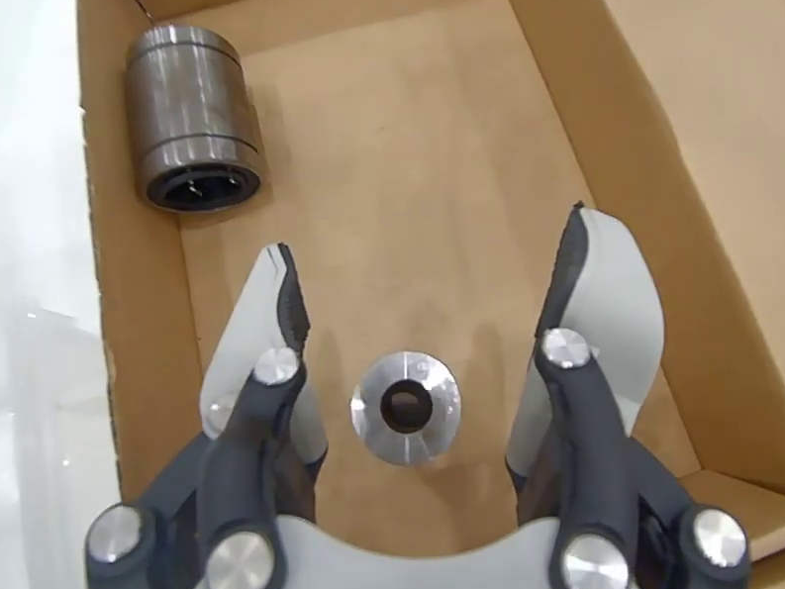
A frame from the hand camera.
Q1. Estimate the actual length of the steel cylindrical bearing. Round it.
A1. around 8 cm

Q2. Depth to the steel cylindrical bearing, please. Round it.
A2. around 19 cm

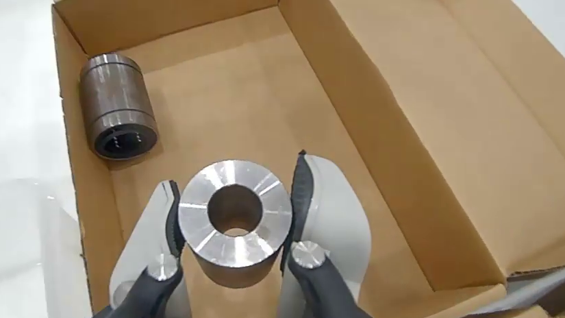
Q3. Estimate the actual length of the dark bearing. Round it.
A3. around 8 cm

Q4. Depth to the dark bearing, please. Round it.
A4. around 24 cm

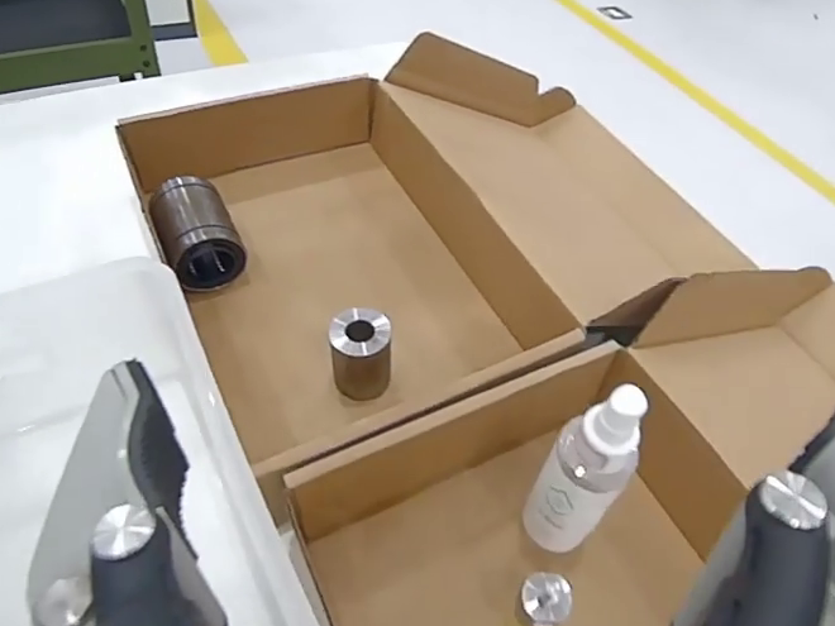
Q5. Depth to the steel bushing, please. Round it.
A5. around 37 cm

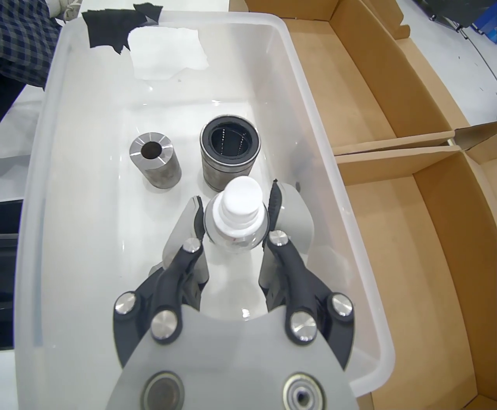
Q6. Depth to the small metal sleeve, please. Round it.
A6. around 16 cm

